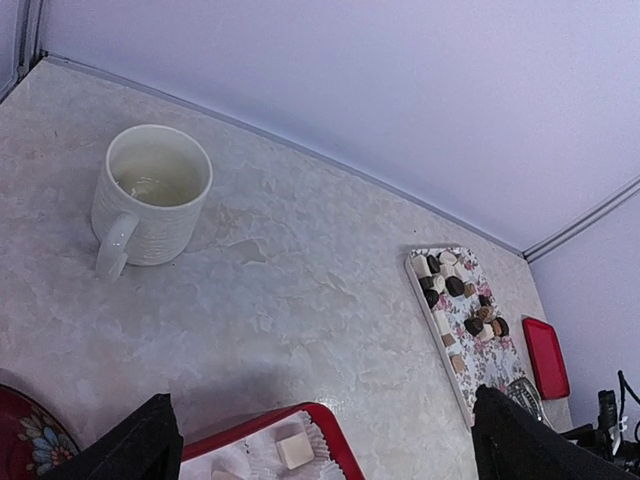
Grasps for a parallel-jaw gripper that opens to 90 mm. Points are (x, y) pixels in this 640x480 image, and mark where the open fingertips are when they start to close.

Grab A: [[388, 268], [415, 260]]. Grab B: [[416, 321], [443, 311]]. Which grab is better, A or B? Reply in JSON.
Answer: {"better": "B", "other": "finger_hits_object"}

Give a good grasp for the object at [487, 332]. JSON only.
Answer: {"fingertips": [[466, 314], [475, 340]]}

